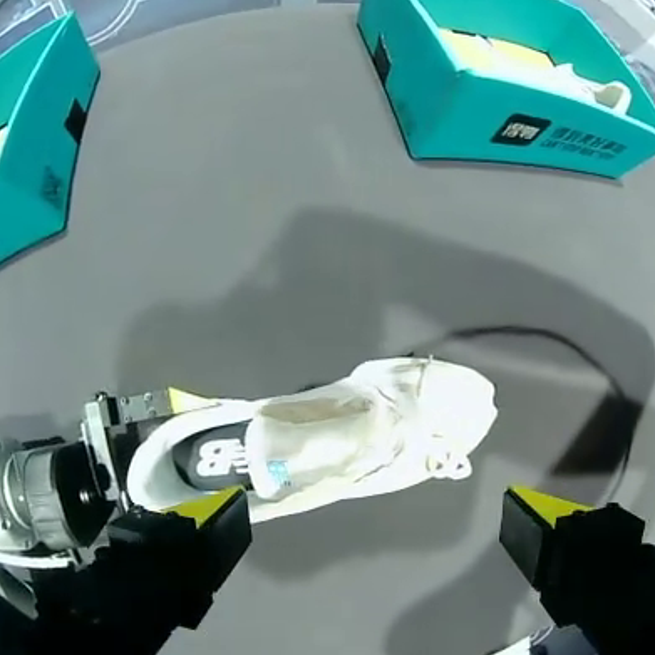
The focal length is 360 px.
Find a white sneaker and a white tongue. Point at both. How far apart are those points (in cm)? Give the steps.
White sneaker: pixel (399, 424), depth ≈ 24.6 cm
White tongue: pixel (310, 439), depth ≈ 22.4 cm
Difference in the image plane ≈ 5.9 cm
Depth difference = 24.6 - 22.4 = 2.2 cm
Distance = sqrt(difference in the image plane^2 + depth difference^2) = sqrt(5.9^2 + 2.2^2) = 6.3 cm
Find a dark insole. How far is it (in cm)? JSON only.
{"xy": [210, 458], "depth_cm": 24.7}
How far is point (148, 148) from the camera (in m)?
0.282
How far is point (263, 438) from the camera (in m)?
0.212
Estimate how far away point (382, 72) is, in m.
0.331
